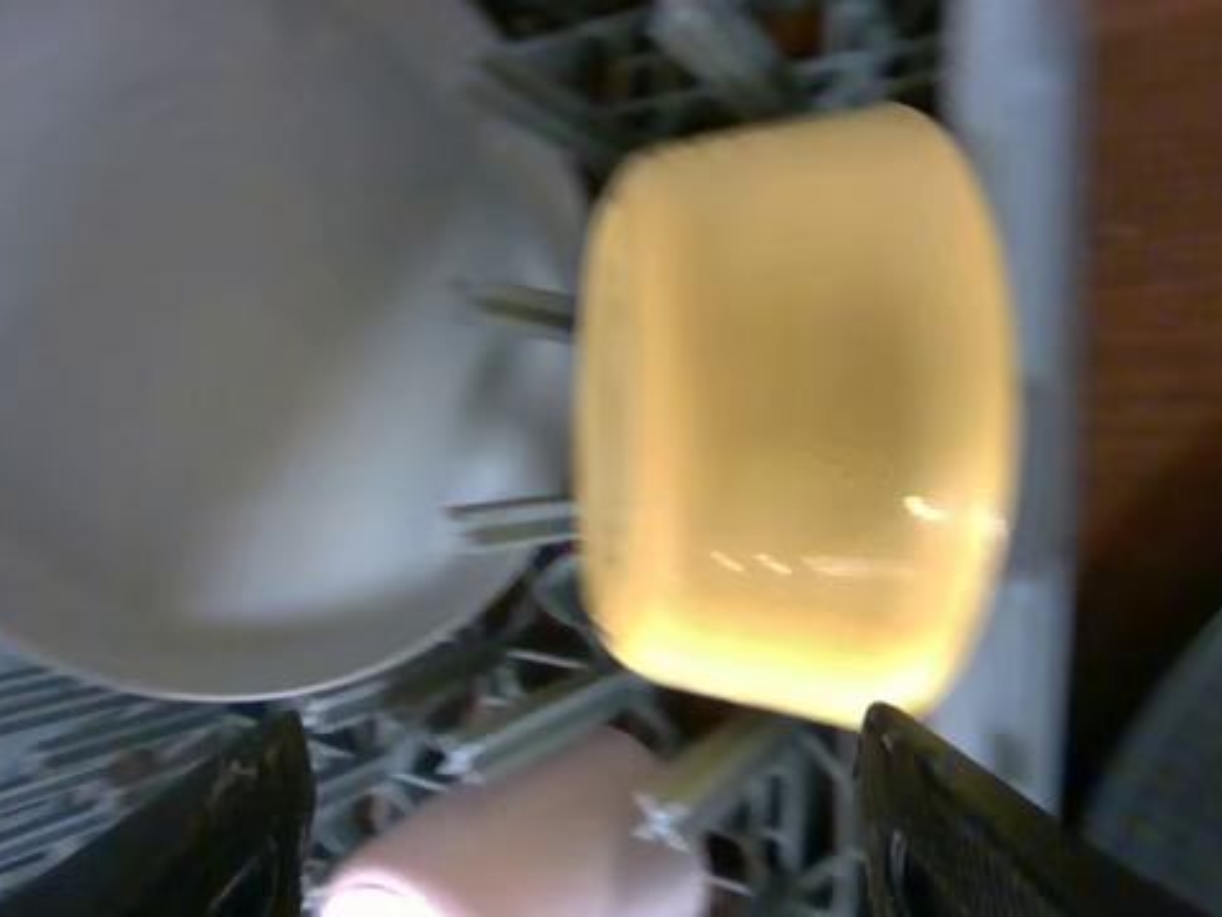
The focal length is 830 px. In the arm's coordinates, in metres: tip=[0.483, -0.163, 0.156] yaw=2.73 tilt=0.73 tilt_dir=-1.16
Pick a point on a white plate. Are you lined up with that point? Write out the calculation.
White plate: pixel (143, 207)
Spot straight below the gripper: (757, 665)
Gap right in the image: about -0.138 m
Gap up in the image: about 0.092 m
Image right, in the arm's axes = (cos(yaw), sin(yaw)) = (cos(2.73), sin(2.73)) = (-0.916, 0.400)
Image up, in the arm's axes = (-sin(yaw), cos(yaw)) = (-0.400, -0.916)
Move = gap right * image right + gap up * image up = -0.138 * (-0.916, 0.400) + 0.092 * (-0.400, -0.916) = (0.090, -0.139) m
Goal = tip + move = (0.483, -0.163) + (0.090, -0.139) = (0.573, -0.302) m
Length of the move = sqrt(0.090^2 + (-0.139)^2) = 0.166 m
Lined up (within 0.02 m)? 0.166 >= 0.02, so no
